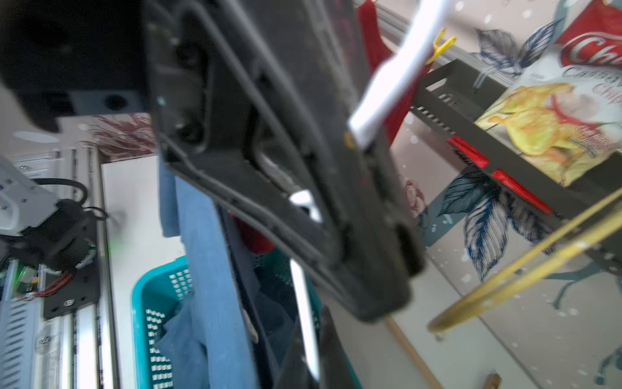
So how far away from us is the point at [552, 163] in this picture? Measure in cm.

roughly 31.7 cm

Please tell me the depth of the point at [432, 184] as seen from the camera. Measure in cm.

roughly 63.9 cm

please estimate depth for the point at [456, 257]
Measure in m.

roughly 0.624 m

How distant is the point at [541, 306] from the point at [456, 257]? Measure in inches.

roughly 7.1 in

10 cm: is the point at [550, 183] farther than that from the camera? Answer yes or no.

yes

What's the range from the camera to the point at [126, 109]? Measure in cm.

roughly 6.8 cm

